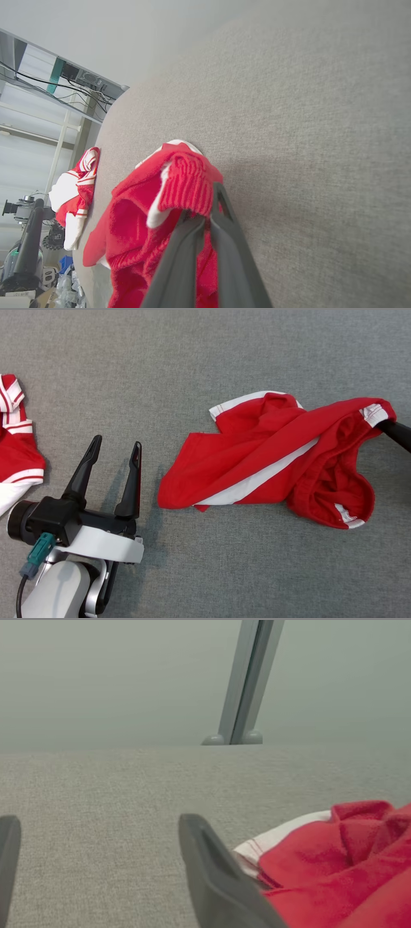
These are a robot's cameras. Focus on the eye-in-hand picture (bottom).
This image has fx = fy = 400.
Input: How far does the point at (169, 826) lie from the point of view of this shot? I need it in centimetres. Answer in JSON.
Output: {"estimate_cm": 26.5}
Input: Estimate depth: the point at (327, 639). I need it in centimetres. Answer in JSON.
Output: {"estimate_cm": 71.8}
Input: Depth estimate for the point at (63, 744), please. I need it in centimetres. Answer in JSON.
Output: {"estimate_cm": 63.2}
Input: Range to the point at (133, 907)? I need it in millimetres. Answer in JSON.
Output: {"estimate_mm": 199}
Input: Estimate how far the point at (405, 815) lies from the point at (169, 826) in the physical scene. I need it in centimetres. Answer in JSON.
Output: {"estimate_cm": 12.8}
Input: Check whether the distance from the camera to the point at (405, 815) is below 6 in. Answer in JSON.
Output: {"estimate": false}
